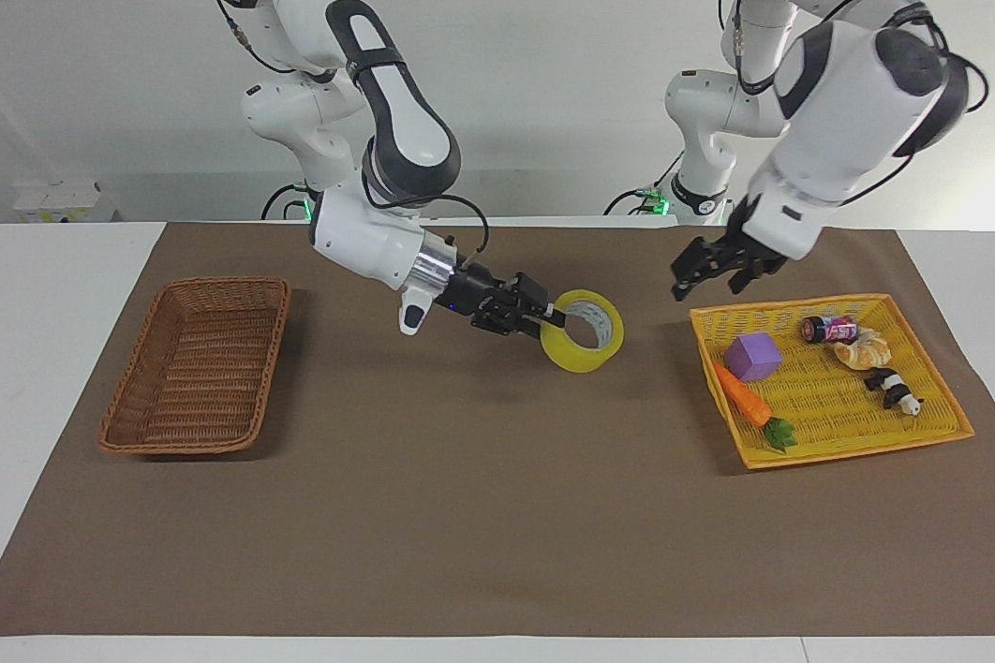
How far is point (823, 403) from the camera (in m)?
0.997
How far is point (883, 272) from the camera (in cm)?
118.6
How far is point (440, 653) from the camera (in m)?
0.771
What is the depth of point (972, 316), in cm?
113.5
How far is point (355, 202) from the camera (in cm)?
68.8
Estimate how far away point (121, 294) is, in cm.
111.1
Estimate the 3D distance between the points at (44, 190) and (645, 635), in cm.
217.1
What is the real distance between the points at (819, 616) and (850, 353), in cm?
45.4
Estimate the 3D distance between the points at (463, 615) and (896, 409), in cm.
79.5
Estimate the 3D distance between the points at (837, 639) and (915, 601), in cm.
14.0
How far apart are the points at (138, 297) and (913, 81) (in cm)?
122.8
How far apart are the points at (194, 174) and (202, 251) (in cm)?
84.7
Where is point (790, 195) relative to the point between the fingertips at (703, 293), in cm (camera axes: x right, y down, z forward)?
2.3, -8.2, -18.9
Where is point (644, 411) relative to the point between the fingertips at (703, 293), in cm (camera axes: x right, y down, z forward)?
-2.4, 18.5, 23.4
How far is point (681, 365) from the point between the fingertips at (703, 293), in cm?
31.3
